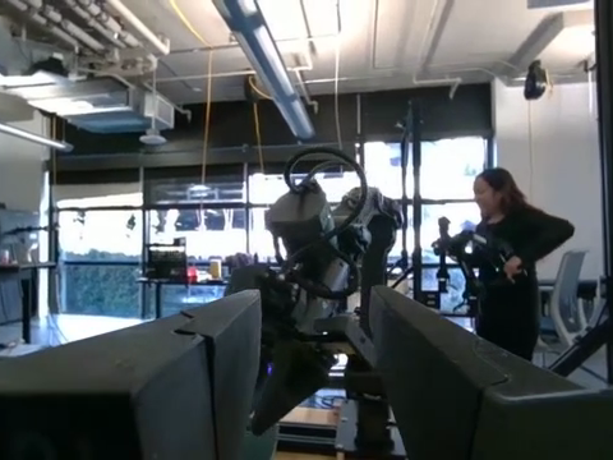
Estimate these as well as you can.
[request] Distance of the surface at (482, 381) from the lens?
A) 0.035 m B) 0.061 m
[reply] B
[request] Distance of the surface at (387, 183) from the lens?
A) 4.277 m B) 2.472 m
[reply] A
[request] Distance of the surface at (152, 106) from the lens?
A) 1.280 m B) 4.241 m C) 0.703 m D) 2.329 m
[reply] B
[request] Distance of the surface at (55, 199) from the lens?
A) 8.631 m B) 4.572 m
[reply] B
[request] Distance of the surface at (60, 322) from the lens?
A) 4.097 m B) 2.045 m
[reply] A
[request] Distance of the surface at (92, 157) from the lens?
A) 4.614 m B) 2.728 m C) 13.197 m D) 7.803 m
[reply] A
